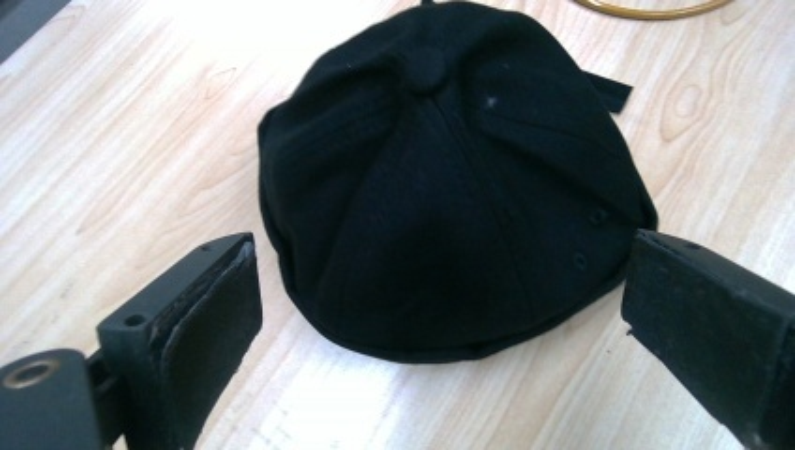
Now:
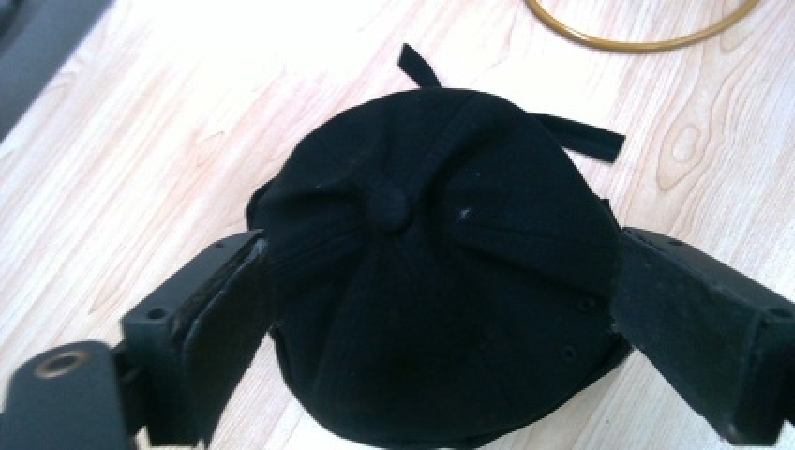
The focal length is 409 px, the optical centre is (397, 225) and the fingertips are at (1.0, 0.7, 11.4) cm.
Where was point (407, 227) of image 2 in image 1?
[442, 89]
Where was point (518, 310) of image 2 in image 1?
[535, 206]
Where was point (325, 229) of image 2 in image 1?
[351, 112]
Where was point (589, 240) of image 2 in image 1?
[606, 147]
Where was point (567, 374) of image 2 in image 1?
[579, 279]
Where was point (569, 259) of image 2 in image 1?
[586, 160]
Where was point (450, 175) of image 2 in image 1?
[480, 63]
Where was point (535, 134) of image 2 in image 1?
[556, 45]
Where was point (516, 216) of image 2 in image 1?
[540, 111]
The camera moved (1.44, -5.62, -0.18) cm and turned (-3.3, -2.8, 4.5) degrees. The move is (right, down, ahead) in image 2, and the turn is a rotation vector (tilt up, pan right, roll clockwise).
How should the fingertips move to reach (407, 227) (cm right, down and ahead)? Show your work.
Same point in image 1: (442, 89)
Lens distortion: small
Corrected for the turn = (442, 89) rotated by (3.3, 2.8, -4.5) degrees = (451, 57)
Shift in y = 57 − 227 = -170 px
Pixels from centre = 57 − 225 = -168 px
Depth = (focal length × move down − pixels from centre × move ahead) ÷ shift = (409 × (-5.62) − (-168) × (-0.18)) ÷ (-170) = (-2298.58 − 30.24) ÷ (-170) = -2328.82 ÷ (-170) = 13.7 cm
Right of the camera = (x − centre x) × depth ÷ focal length = (407 − 397) × 13.7 ÷ 409 = 0.3 cm
Down from the camera = (y − centre y) × depth ÷ focal length = (227 − 225) × 13.7 ÷ 409 = 0.1 cm
Offset = (right, down, depth) − fingertips = (0.3, 0.1, 13.7) − (1.0, 0.7, 11.4) = (-0.7, -0.6, 2.3) cm
If I closed now, would that point be between the fingertips? no
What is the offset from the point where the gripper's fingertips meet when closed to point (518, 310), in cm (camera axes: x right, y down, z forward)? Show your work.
Same point in image 1: (535, 206)
Lens distortion: small
Corrected for the turn = (535, 206) rotated by (3.3, 2.8, -4.5) degrees = (556, 170)
Shift in y = 170 − 310 = -140 px
Pixels from centre = 170 − 225 = -55 px
Depth = (focal length × move down − pixels from centre × move ahead) ÷ shift = (409 × (-5.62) − (-55) × (-0.18)) ÷ (-140) = (-2298.58 − 9.9) ÷ (-140) = -2308.48 ÷ (-140) = 16.5 cm
Right of the camera = (x − centre x) × depth ÷ focal length = (518 − 397) × 16.5 ÷ 409 = 4.9 cm
Down from the camera = (y − centre y) × depth ÷ focal length = (310 − 225) × 16.5 ÷ 409 = 3.4 cm
Offset = (right, down, depth) − fingertips = (4.9, 3.4, 16.5) − (1.0, 0.7, 11.4) = (3.9, 2.7, 5.1) cm
If I closed now, would that point be between the fingertips? no
